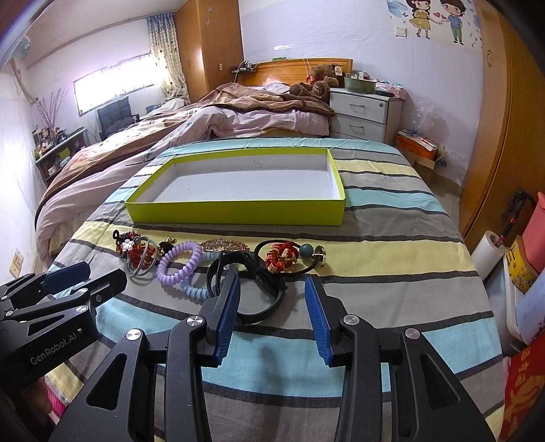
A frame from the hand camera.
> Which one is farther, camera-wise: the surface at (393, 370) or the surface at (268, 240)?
the surface at (268, 240)
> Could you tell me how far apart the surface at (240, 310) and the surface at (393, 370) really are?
roughly 0.122 m
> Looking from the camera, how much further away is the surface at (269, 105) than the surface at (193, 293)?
roughly 0.906 m
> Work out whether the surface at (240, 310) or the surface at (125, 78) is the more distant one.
the surface at (125, 78)
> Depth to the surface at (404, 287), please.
roughly 0.154 m
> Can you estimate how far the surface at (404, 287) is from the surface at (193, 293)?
roughly 0.185 m
